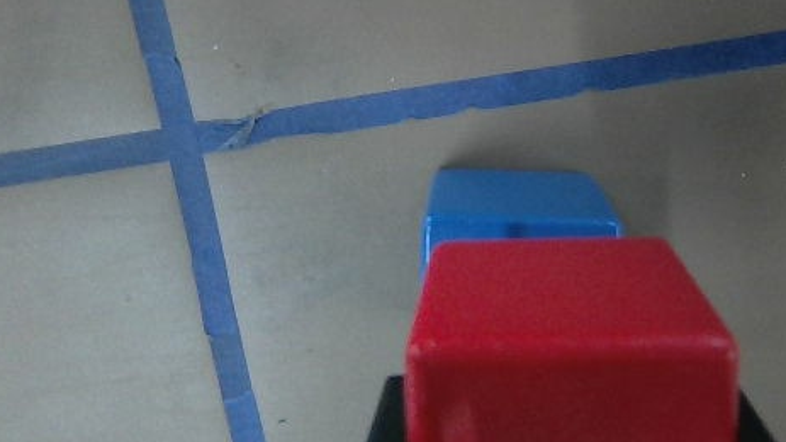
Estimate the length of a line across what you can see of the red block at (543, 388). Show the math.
Real size ≈ 4.9 cm
Opposite edges: (406, 388), (735, 388)
Apparent size = 735 - 406 = 329 px
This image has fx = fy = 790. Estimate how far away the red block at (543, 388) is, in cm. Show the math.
Depth = focal length * real size / apparent size = 790 * 4.9 / 329 = 11.8 cm
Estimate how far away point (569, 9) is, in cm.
23.0
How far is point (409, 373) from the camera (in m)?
0.117
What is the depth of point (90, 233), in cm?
24.0
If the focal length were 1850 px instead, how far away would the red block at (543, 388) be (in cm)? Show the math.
Depth = focal length * real size / apparent size = 1850 * 4.9 / 329 = 27.6 cm
